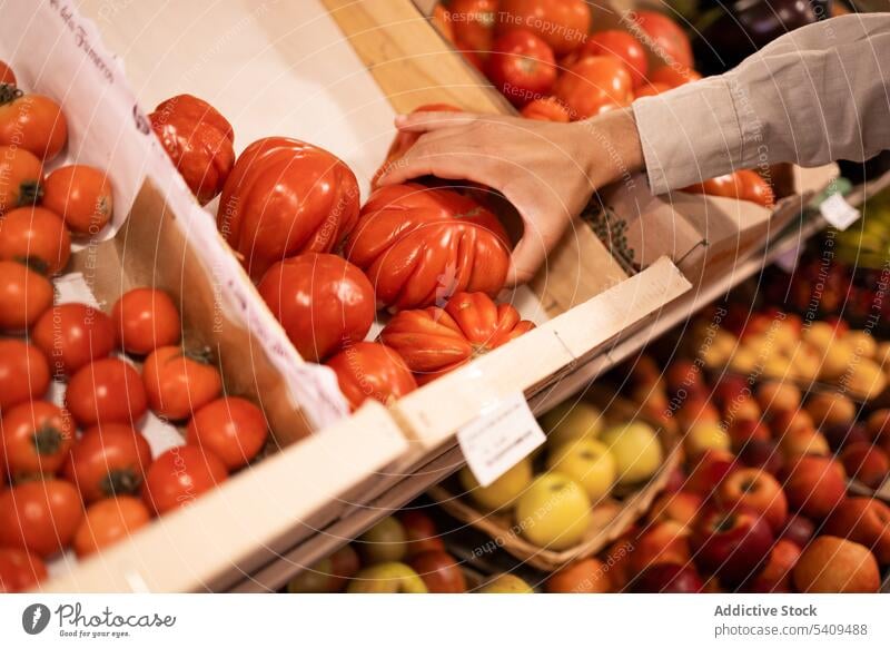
Query: Report the depth value at the white price tag located at 500,439. Roughly is fine.
Result: The camera is separated from the white price tag located at 500,439 by 842 mm.
Query: Depth order question: does point 822,274 come after the large ripe tomato located at 427,246 going away from the camera? Return a boolean.
Result: true
Query: The red apple located at 731,543 and point 482,432: which is further from the camera?
Result: Of the red apple located at 731,543 and point 482,432, the more distant from the viewpoint is the red apple located at 731,543.
